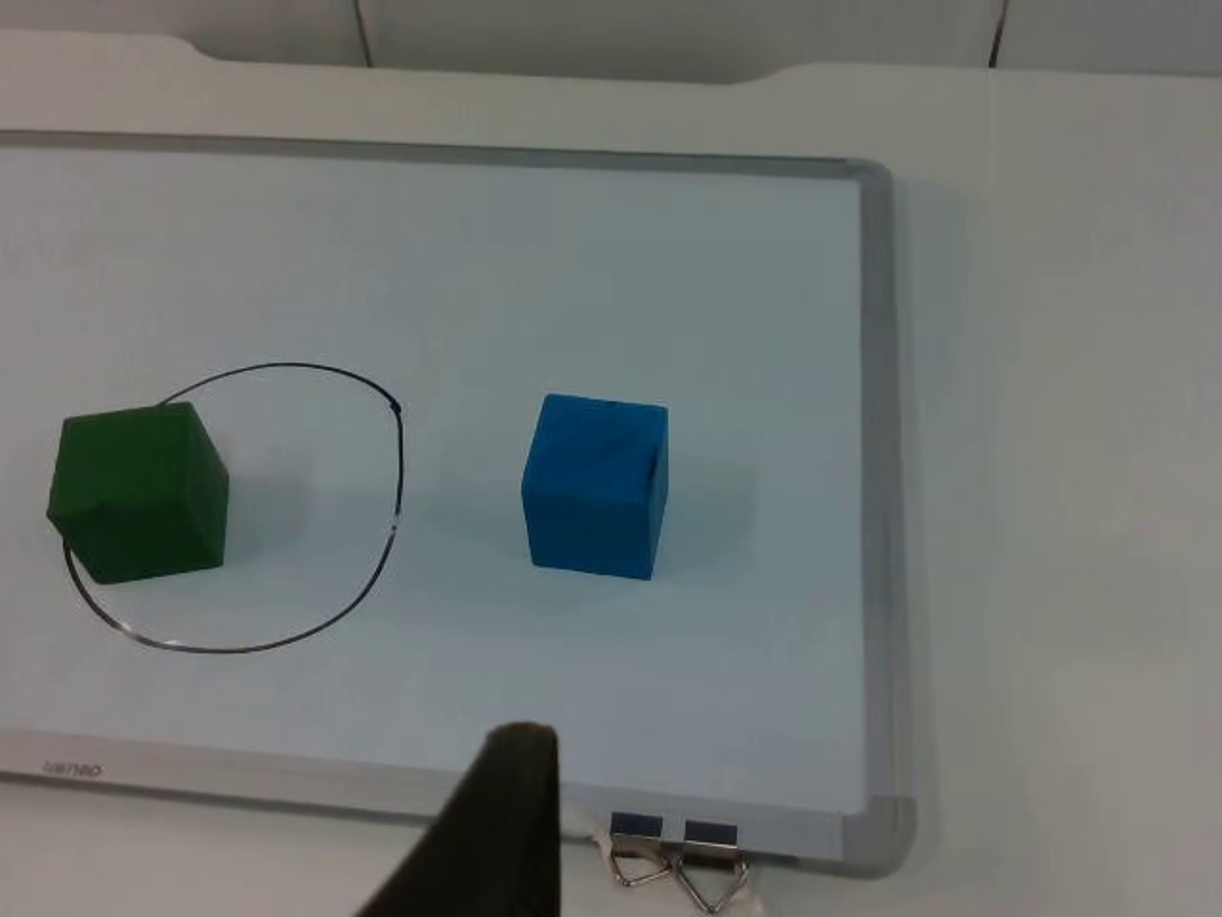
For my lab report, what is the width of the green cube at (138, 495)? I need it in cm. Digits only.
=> 7.3
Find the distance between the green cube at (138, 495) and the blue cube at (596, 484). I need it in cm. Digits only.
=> 17.2
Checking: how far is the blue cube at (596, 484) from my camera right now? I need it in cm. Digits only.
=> 42.8
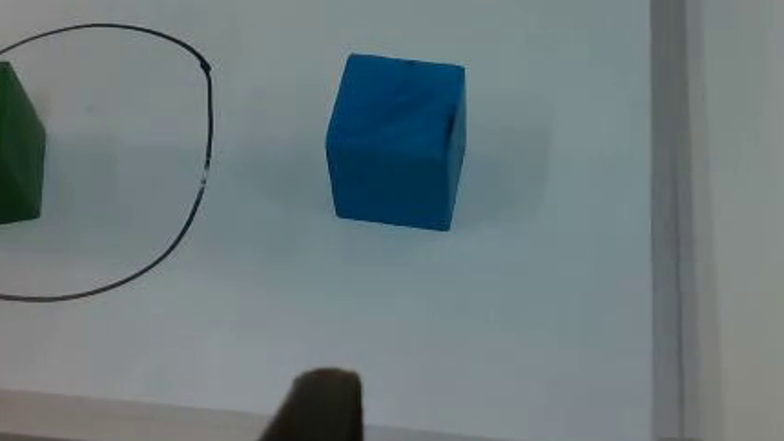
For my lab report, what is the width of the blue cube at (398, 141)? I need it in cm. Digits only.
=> 5.8
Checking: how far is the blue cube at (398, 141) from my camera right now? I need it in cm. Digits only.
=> 42.7
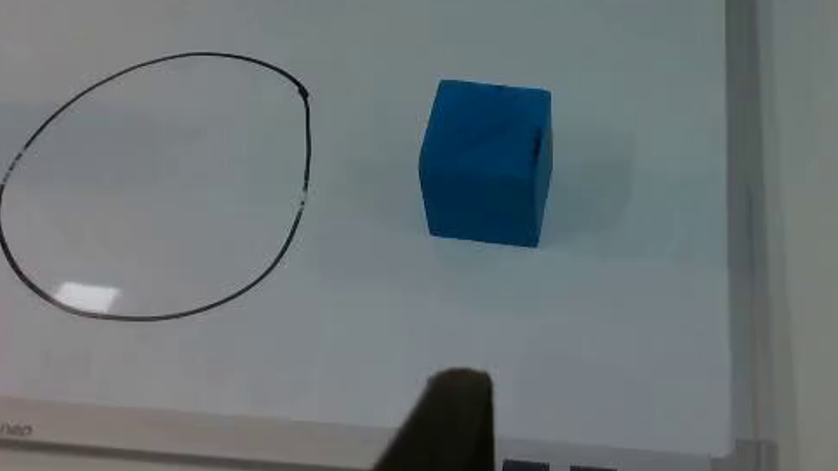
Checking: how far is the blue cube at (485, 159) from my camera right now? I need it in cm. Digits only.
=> 42.9
